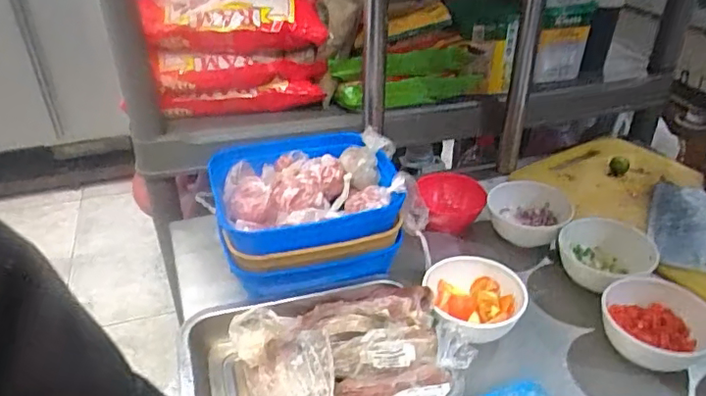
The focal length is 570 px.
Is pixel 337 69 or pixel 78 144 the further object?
pixel 78 144

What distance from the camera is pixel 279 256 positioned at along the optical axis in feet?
1.918

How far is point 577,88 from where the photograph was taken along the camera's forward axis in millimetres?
924

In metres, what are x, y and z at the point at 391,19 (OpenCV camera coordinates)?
(0.055, -0.256, 0.815)

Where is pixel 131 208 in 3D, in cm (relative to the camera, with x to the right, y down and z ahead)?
(-85.4, 4.0, 220.0)

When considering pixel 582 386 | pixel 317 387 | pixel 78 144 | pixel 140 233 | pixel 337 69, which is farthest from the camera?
pixel 78 144

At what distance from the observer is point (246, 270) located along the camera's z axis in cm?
59.1

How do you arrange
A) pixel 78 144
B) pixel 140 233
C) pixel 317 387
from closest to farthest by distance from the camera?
1. pixel 317 387
2. pixel 140 233
3. pixel 78 144

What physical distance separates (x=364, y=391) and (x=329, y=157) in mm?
273

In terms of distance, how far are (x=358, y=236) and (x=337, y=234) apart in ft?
0.082

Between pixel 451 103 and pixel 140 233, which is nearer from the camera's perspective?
pixel 451 103

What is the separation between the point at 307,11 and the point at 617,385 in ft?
1.975

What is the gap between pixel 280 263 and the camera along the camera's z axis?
0.588 m

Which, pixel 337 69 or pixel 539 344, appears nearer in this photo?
pixel 539 344

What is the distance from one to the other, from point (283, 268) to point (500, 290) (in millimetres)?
241

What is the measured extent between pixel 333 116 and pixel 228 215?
0.273 meters

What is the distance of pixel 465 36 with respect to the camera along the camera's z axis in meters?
0.822

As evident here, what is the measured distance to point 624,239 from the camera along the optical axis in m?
0.704

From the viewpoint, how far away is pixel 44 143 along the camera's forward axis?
2.339m

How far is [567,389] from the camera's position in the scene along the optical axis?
564 mm

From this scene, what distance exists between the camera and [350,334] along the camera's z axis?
0.549 m

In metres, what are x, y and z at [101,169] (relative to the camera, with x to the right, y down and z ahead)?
(-1.028, -0.118, 2.328)

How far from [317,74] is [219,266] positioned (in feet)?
0.988
